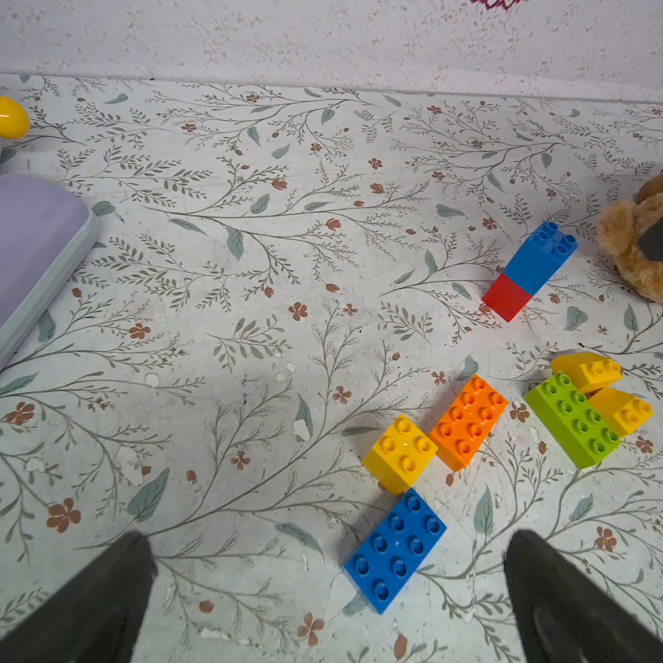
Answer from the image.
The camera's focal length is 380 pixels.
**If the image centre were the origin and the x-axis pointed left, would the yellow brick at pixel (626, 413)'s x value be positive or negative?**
negative

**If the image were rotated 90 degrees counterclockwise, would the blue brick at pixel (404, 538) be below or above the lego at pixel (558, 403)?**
below

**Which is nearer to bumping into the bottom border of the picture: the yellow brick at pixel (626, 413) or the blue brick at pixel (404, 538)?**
the blue brick

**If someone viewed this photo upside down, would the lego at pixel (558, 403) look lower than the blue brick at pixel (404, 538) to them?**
yes

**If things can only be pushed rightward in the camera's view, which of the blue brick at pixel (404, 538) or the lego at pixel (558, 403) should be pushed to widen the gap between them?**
the lego

